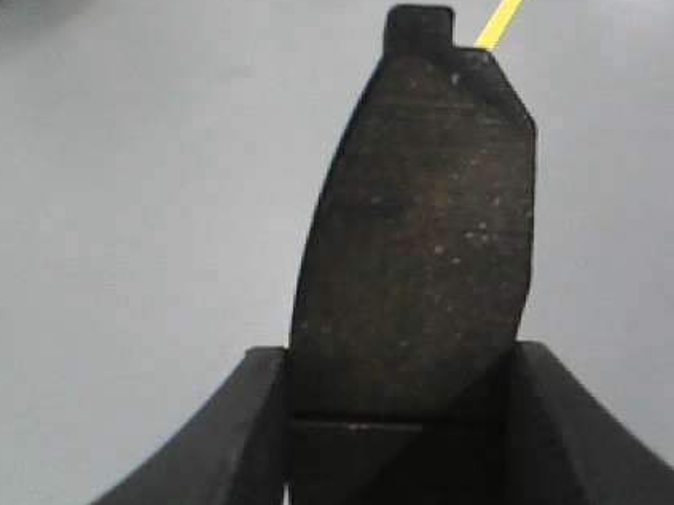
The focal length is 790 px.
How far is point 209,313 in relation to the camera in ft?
4.942

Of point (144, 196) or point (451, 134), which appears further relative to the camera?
point (144, 196)

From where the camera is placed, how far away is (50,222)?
1738 millimetres

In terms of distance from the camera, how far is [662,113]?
1.895m

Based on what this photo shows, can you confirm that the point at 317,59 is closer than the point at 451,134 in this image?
No

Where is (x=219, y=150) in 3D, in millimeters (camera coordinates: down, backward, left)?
(-244, -1890, 280)

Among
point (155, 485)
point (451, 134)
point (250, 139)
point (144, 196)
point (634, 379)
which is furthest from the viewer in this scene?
point (250, 139)

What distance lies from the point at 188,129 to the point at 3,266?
0.548 m

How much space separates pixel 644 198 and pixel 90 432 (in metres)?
1.188

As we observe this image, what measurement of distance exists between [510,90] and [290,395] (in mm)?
58

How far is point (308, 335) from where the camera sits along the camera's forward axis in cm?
12.2

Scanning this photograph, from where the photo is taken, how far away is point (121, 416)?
1.349 m

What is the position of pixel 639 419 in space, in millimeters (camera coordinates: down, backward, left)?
(273, -1271, -492)

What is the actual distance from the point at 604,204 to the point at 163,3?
5.154 feet

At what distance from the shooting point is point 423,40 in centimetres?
11.8

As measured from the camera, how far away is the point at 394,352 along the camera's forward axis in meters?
0.121

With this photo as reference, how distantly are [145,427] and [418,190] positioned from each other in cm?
128.6

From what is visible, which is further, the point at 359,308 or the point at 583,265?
the point at 583,265

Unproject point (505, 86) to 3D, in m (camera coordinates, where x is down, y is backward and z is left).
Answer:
(-0.026, -0.120, -0.026)

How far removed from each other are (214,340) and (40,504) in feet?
1.227

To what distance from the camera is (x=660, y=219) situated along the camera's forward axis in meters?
1.619

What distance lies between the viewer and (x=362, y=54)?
218.2cm

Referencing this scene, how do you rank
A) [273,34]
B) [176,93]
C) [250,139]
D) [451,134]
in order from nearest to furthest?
[451,134] < [250,139] < [176,93] < [273,34]
